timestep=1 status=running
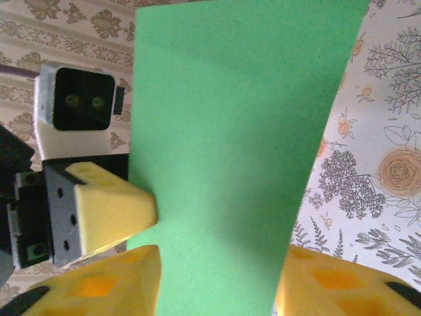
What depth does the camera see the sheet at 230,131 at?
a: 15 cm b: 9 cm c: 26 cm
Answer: b
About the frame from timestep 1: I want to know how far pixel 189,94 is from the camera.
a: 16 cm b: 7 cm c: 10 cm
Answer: c
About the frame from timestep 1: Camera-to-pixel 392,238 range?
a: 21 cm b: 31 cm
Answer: a
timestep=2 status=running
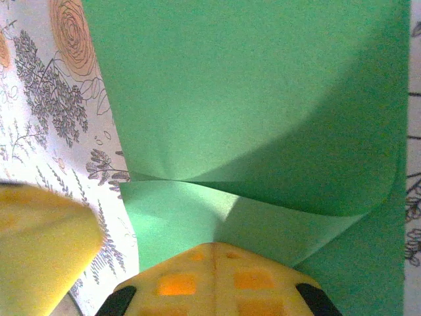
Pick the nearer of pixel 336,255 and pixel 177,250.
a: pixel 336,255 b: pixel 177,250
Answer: a
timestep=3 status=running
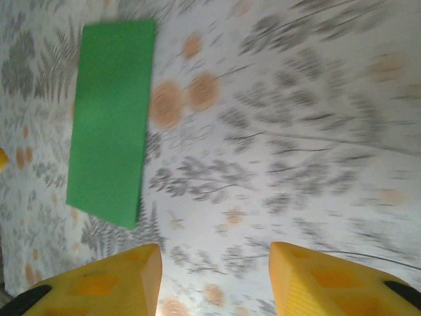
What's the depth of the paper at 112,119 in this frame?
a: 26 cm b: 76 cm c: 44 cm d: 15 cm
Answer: a
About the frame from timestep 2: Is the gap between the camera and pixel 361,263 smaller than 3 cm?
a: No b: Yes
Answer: a
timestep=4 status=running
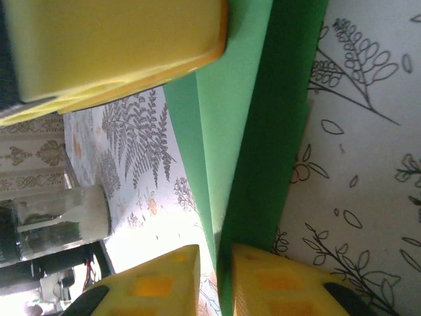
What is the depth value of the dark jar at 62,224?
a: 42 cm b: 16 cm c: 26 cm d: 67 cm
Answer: c
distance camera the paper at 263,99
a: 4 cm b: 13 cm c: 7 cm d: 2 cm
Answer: c
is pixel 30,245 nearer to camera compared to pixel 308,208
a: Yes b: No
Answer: b
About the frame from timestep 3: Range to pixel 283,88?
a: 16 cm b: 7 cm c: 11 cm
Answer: a
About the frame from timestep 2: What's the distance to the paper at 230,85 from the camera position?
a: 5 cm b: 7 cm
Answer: b
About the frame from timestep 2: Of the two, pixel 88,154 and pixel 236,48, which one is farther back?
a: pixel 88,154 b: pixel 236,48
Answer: a
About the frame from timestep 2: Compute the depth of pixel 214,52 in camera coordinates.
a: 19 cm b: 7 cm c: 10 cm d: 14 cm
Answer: b
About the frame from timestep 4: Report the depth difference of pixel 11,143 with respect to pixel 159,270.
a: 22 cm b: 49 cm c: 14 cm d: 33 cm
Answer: b
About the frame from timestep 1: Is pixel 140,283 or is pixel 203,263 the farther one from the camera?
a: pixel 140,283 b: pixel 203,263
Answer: b
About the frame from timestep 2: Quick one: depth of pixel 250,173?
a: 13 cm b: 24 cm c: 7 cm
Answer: c
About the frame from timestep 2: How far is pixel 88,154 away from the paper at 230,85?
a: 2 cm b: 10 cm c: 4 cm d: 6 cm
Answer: b
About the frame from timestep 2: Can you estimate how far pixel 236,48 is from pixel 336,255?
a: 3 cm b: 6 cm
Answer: b
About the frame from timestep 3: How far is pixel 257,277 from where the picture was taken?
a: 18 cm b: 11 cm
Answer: a
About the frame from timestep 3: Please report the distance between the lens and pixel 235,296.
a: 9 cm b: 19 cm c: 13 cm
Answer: b
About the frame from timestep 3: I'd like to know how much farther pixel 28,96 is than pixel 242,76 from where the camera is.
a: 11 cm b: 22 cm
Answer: b
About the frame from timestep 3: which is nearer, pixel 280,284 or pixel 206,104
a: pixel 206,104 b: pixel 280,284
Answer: b
